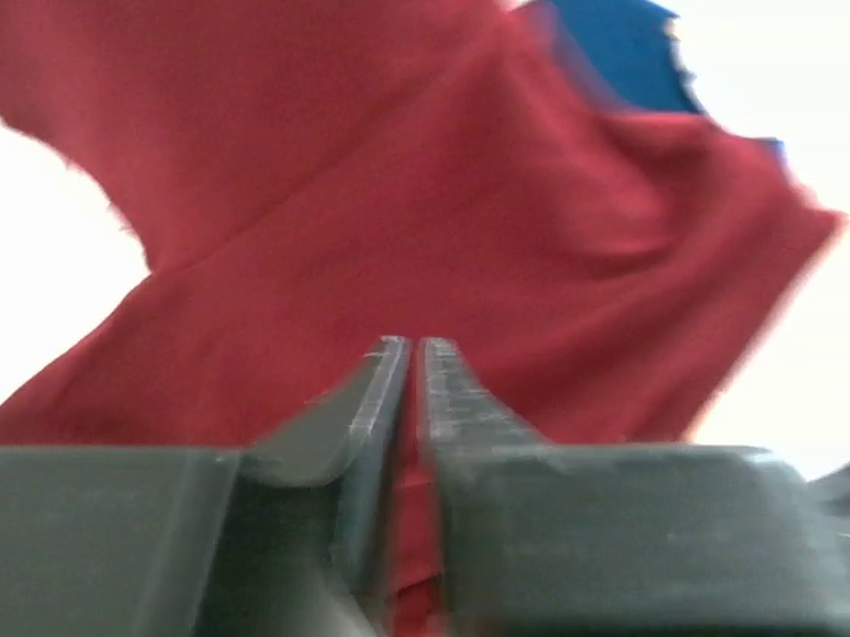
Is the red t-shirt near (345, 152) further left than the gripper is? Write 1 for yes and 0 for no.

1

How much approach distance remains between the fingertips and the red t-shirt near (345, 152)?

3.0 inches.

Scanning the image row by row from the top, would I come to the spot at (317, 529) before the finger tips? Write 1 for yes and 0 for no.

0.

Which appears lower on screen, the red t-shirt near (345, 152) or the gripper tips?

The gripper tips.

